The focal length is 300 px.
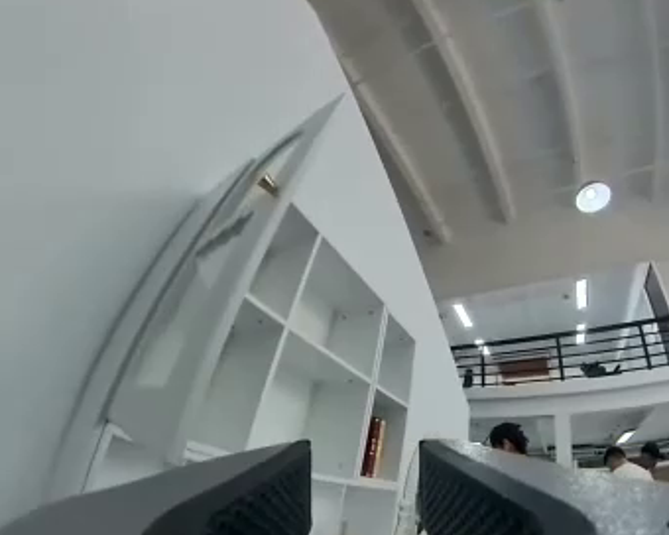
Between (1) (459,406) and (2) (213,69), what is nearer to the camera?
(2) (213,69)

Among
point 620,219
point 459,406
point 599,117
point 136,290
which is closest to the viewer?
point 136,290

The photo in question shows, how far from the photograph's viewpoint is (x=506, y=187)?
5.086 m

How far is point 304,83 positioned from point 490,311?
6.114 metres

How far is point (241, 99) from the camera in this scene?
109.1 centimetres

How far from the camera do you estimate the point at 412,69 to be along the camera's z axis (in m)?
4.162

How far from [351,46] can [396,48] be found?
2.280 ft

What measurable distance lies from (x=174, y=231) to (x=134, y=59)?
1.931ft

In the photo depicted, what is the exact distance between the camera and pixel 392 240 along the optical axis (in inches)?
77.45

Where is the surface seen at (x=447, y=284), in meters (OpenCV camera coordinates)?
(2.432, 0.334, 6.110)

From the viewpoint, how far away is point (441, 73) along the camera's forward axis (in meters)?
4.065

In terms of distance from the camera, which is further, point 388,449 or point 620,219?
point 620,219

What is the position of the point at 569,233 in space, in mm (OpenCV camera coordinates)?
(4565, -787, 4833)

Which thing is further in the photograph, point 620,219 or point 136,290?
point 620,219

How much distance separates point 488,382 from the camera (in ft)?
15.018

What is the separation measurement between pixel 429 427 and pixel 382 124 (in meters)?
4.781

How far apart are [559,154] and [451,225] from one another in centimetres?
259.2

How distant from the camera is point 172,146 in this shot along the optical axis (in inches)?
32.23

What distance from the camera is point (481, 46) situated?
354.6 cm

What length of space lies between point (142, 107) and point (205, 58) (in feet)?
1.285

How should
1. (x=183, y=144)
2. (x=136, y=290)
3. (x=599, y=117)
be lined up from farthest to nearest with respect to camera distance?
(x=599, y=117), (x=183, y=144), (x=136, y=290)

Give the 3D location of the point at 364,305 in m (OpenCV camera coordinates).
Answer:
(0.118, 0.148, 1.141)

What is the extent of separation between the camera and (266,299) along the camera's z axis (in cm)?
83.6
